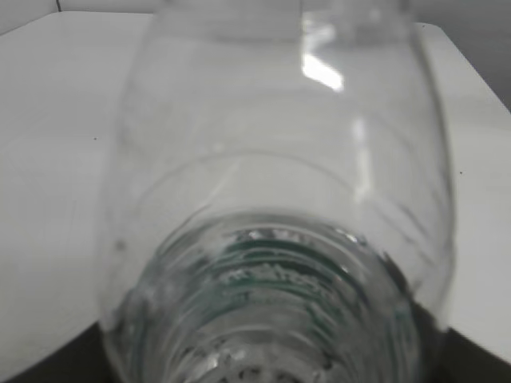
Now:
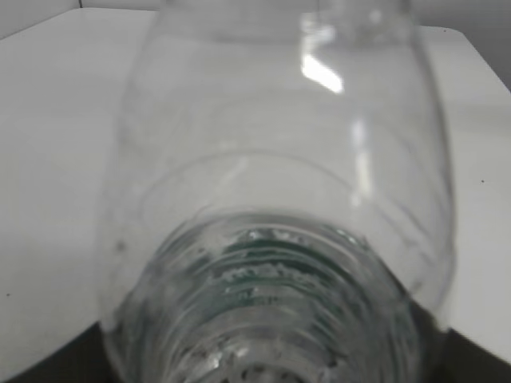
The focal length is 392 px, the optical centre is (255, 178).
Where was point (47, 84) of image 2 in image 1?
[27, 91]
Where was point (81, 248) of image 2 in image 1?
[69, 256]
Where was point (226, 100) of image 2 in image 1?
[210, 101]
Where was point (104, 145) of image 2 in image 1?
[89, 151]
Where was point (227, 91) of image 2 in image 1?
[212, 92]
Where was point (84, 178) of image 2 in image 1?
[69, 184]
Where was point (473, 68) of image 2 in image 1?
[452, 62]
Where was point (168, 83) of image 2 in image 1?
[151, 86]
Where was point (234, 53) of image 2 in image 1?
[217, 53]
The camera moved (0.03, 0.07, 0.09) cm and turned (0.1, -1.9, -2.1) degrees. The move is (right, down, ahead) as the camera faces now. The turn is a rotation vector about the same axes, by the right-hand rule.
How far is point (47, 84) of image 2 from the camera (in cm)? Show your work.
In image 1: (27, 91)
Lens distortion: small
With the camera's turn undone = (27, 91) rotated by (-0.1, 1.9, 2.1) degrees = (47, 85)
Parallax in y = 85 - 84 = 1 px, too small to triangulate
Depth by eye ≈ 38.4 cm
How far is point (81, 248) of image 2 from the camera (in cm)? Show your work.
In image 1: (69, 256)
Lens distortion: small
With the camera's turn undone = (69, 256) rotated by (-0.1, 1.9, 2.1) degrees = (82, 249)
Parallax in x = 82 - 81 = 1 px, too small to triangulate
Depth by eye ≈ 21.3 cm
